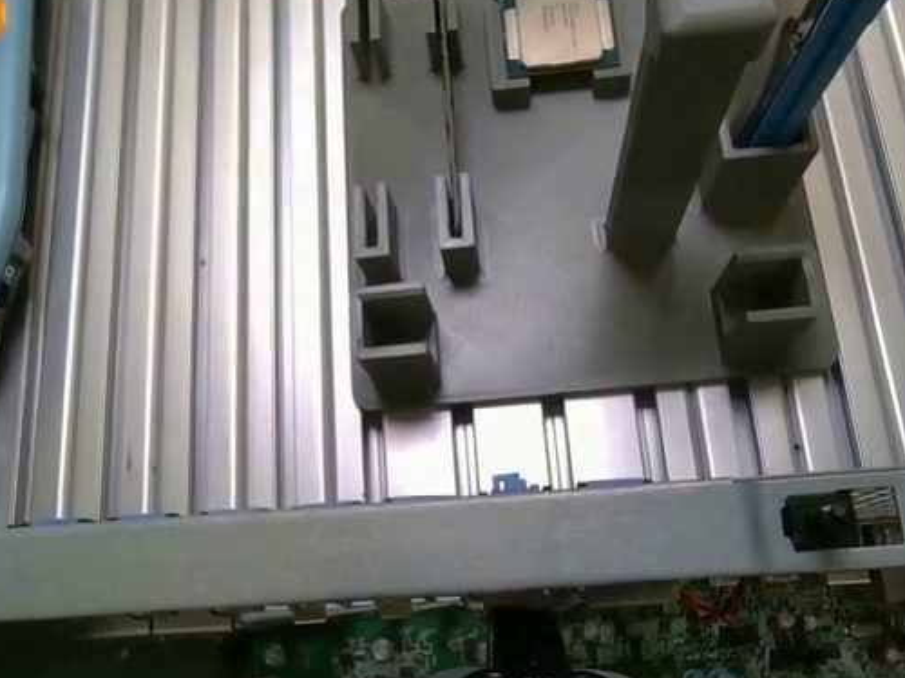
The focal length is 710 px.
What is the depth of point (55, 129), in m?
0.359
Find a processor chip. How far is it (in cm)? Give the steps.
Pixel: (554, 28)
Edges: (506, 33), (610, 23)
Apparent span = sqrt((610 - 506)^2 + (33 - 23)^2) = 104 px
True span: about 4.8 cm
Depth = focal length * true span / apparent span = 710 * 4.8 / 104 = 32.8 cm
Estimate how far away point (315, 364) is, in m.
0.319
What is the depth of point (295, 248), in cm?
33.3
